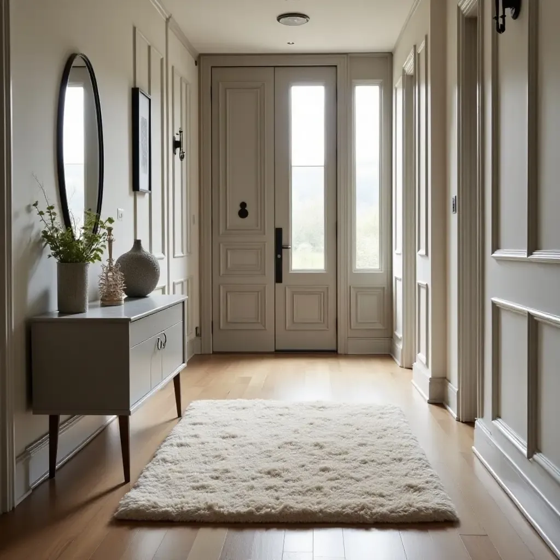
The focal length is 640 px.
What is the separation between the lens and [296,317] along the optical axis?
231 inches

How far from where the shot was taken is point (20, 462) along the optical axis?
244 cm

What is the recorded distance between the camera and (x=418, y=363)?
14.5 ft

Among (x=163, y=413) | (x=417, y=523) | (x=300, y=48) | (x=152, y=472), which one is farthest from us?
(x=300, y=48)

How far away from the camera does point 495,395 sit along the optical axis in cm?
273

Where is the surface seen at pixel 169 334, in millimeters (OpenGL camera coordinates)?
(-571, -283, -3307)

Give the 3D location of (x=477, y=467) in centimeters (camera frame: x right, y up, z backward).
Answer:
(85, -81, -276)

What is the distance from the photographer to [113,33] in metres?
3.57

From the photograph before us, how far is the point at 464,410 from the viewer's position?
11.5 feet

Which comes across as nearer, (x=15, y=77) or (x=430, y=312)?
(x=15, y=77)

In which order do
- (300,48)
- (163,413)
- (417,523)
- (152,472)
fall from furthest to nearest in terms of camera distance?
(300,48), (163,413), (152,472), (417,523)

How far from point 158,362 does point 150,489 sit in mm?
755

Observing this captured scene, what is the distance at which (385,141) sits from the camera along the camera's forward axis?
18.7 ft

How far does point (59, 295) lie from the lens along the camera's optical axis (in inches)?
106

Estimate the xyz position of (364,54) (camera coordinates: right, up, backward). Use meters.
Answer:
(0.75, 2.00, -5.70)

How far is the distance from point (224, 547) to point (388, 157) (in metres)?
4.29

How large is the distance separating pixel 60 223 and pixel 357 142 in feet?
11.4

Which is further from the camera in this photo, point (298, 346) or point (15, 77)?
point (298, 346)

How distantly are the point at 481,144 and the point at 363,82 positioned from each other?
9.95 feet

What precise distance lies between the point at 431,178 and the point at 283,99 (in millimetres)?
2263

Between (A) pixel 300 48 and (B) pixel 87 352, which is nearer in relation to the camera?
(B) pixel 87 352

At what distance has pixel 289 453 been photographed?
2865mm

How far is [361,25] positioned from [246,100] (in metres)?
1.25
